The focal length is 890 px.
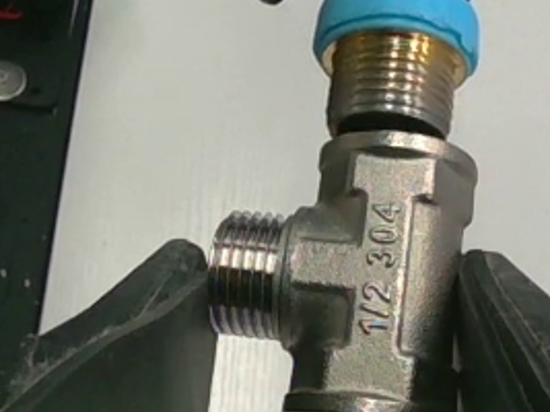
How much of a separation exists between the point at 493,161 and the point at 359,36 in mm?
537

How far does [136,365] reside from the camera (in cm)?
9.4

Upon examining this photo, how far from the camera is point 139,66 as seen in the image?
617 mm

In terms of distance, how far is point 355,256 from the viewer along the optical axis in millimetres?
133

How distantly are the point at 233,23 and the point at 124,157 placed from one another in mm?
133

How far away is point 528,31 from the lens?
2.322 ft

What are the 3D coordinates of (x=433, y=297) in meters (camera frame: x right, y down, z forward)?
(0.024, 0.013, 0.131)

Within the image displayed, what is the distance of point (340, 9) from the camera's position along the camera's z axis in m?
0.143

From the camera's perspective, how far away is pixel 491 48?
2.273ft

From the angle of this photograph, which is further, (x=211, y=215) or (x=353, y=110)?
(x=211, y=215)

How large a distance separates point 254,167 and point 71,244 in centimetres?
13.1

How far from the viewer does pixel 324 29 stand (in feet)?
0.478

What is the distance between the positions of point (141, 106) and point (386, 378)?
50.0 cm

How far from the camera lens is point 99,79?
60.8 centimetres

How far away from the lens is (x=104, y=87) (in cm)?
60.6

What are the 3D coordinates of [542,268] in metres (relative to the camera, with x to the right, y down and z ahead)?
(0.194, 0.045, 0.633)

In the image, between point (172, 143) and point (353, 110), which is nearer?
point (353, 110)

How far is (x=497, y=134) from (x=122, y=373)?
60.7cm

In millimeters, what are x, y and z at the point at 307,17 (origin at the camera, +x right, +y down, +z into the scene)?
(26, -142, 663)

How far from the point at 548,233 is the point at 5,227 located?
1.233ft
